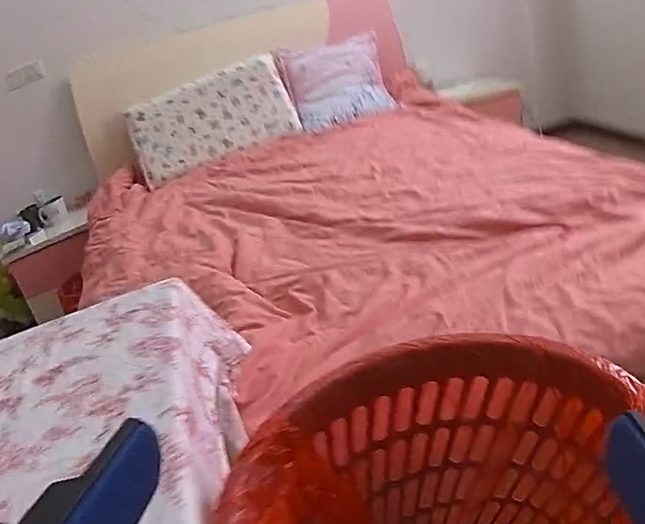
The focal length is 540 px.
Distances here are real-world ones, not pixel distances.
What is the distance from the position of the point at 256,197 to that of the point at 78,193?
1.15 m

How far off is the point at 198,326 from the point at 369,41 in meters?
2.10

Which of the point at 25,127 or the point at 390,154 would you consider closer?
the point at 390,154

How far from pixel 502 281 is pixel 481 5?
2.26 metres

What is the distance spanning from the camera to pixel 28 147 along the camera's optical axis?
7.127 ft

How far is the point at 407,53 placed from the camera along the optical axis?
8.388 feet

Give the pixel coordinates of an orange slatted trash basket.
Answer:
[459,434]

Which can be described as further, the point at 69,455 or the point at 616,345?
the point at 616,345

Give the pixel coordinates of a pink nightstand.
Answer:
(44, 266)

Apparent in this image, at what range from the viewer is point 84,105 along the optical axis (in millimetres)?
2122

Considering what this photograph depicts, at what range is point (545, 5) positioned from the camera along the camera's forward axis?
2.67m

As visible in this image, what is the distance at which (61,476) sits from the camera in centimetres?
34.7

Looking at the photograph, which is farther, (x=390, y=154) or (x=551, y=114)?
(x=551, y=114)

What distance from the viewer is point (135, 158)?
222.2cm

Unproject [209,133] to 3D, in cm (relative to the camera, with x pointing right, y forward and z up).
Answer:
(-45.8, 211.3, 51.0)

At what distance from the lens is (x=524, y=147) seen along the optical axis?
150.2 cm

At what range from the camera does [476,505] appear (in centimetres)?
44.9

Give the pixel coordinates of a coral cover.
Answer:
(459, 222)

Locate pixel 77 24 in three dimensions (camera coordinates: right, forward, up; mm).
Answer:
(-1102, 2063, 1031)

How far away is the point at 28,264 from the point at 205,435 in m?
1.94
